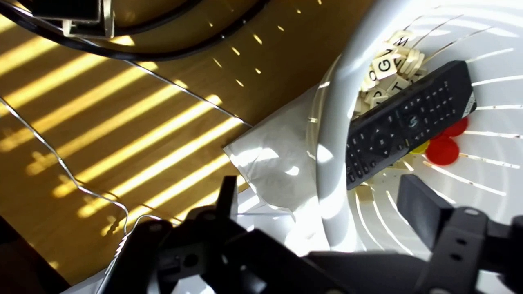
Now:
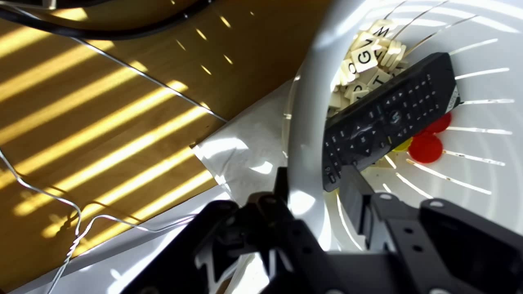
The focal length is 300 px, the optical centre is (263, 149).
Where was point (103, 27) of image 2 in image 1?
[152, 50]
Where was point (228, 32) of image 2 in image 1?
[260, 48]
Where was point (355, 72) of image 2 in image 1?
[375, 79]
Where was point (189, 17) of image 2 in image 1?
[226, 37]
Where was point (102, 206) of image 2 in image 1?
[149, 209]
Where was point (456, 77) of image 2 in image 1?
[472, 84]
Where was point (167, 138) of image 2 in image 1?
[207, 146]
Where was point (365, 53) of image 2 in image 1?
[385, 61]
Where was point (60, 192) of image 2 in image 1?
[114, 197]
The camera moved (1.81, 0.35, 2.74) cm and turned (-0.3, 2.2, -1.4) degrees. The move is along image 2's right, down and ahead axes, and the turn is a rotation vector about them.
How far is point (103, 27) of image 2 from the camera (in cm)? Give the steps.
In image 1: (152, 50)
Lens distortion: small
Corrected for the turn = (152, 50) rotated by (0.3, -2.2, 1.4) degrees = (141, 44)
Parallax in x = 141 − 103 = 38 px
Pixels from centre = 141 − 263 = -122 px
Depth = (focal length × move right − pixels from centre × move ahead) / parallax = (300 × 1.81 − (-122) × 2.74) / 38 = (543 − (-334.28)) / 38 = 877.28 / 38 = 23.1 cm
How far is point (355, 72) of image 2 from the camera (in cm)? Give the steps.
In image 1: (375, 79)
Lens distortion: small
Corrected for the turn = (375, 79) rotated by (0.3, -2.2, 1.4) degrees = (364, 81)
Parallax in x = 364 − 355 = 9 px, too small to triangulate
Depth by eye ≈ 25.8 cm
